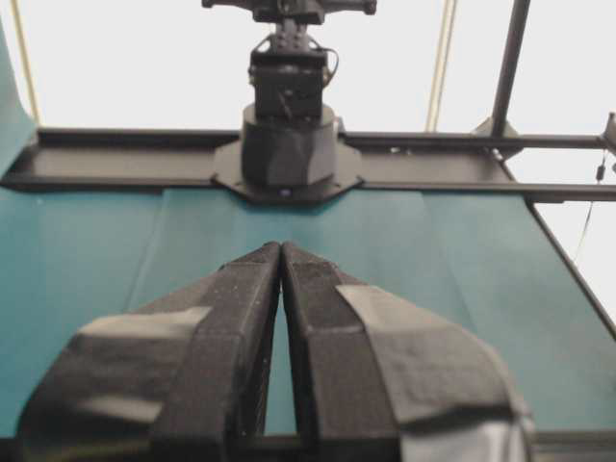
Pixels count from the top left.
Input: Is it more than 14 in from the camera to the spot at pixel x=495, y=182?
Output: Yes.
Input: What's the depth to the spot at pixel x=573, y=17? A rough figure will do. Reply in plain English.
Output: Close to 42 in.
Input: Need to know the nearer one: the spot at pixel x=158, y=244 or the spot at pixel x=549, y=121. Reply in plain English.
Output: Should be the spot at pixel x=158, y=244.
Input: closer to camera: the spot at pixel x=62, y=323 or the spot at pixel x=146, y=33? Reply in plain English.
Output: That's the spot at pixel x=62, y=323.
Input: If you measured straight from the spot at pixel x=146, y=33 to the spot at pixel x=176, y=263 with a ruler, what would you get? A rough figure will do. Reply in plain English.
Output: Just about 29 in.
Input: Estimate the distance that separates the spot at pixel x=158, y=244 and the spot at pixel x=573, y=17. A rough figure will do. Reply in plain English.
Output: Around 33 in.
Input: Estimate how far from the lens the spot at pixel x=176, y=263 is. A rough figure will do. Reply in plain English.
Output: 25 in.
